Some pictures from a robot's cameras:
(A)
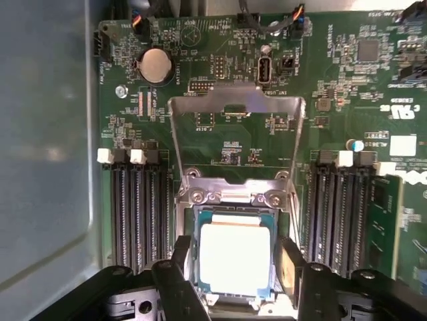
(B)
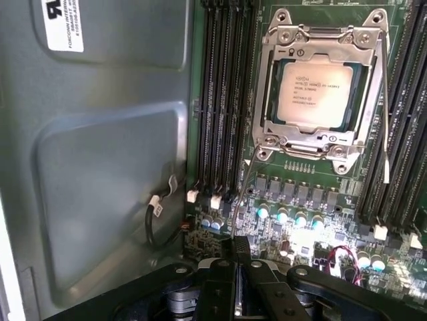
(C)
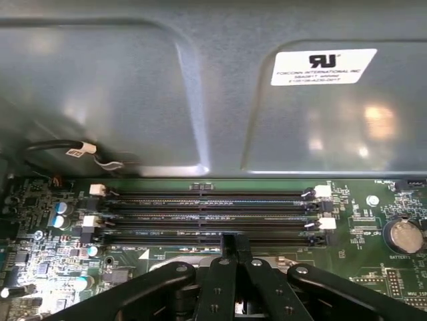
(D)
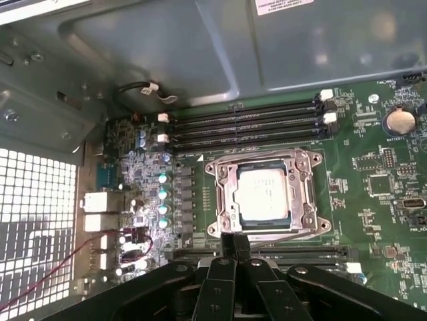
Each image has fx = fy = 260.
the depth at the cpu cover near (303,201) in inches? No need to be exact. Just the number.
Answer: 8
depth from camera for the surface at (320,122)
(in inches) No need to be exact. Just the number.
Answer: 9
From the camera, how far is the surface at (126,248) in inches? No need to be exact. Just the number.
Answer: 10
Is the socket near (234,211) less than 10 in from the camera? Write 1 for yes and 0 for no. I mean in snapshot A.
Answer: 1
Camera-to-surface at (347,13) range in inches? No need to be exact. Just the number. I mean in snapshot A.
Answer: 6
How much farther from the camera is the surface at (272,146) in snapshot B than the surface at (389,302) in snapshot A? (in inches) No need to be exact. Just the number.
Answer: 4
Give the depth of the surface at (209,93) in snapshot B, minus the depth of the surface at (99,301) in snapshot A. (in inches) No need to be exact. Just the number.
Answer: 4
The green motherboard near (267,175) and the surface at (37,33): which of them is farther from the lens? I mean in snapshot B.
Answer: green motherboard near (267,175)
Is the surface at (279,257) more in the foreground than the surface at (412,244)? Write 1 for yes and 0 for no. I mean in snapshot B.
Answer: 0
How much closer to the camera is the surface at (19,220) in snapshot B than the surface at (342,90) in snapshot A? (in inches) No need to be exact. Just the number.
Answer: 2
